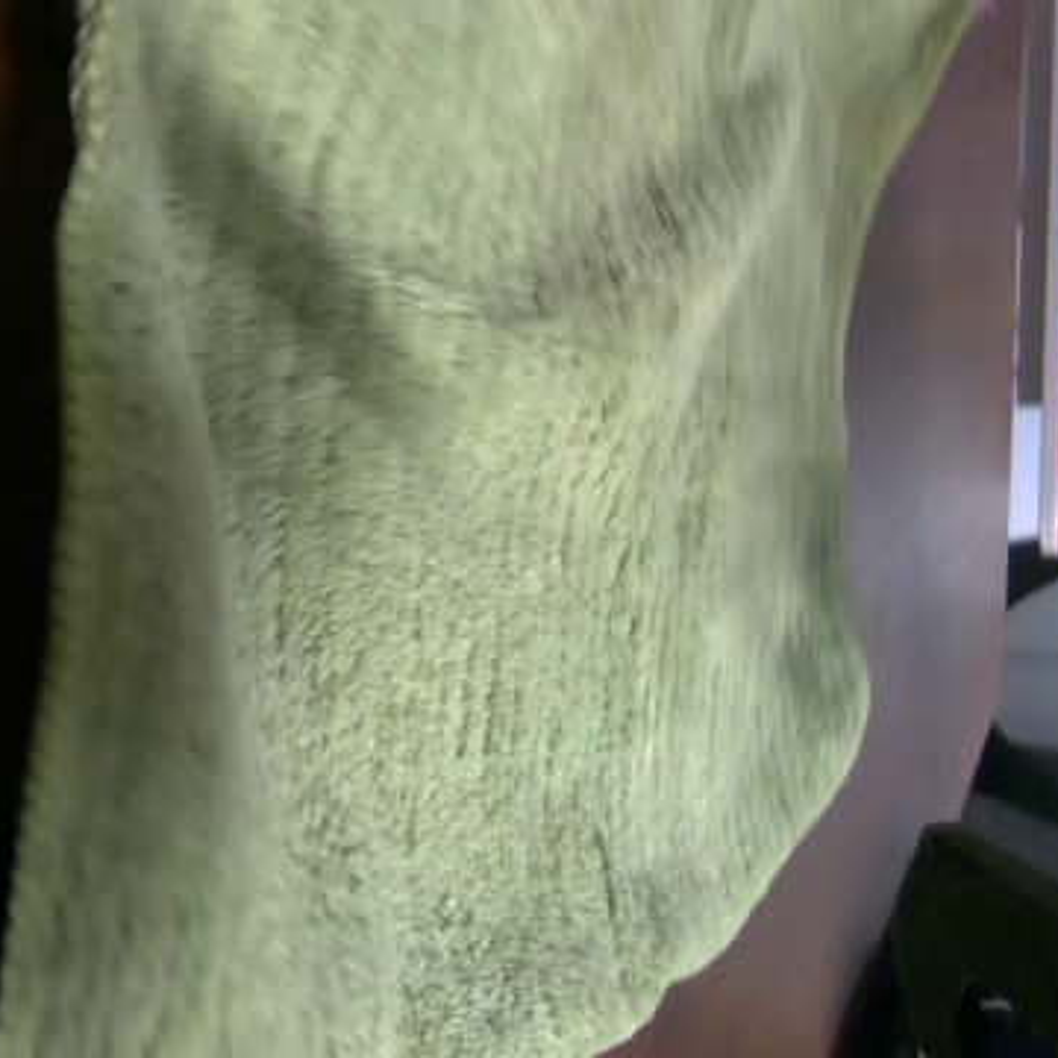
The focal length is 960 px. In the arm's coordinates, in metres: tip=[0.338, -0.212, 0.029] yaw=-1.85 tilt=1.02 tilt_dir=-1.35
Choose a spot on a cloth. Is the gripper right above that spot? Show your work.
Cloth: pixel (454, 709)
Going straight down, the gripper lands at: (230, 808)
Gap right in the picture: about 0.055 m
Gap up in the picture: about 0.002 m
Picture right, in the arm's axes = (cos(yaw), sin(yaw)) = (cos(-1.85), sin(-1.85)) = (-0.276, -0.961)
Picture up, in the arm's axes = (-sin(yaw), cos(yaw)) = (0.961, -0.276)
Move = gap right * picture right + gap up * picture up = 0.055 * (-0.276, -0.961) + 0.002 * (0.961, -0.276) = (-0.013, -0.053) m
New position = tip + move = (0.338, -0.212) + (-0.013, -0.053) = (0.325, -0.265) m
Length of the move = sqrt((-0.013)^2 + (-0.053)^2) = 0.055 m
Lined up (within 0.02 m)? 0.055 >= 0.02, so no
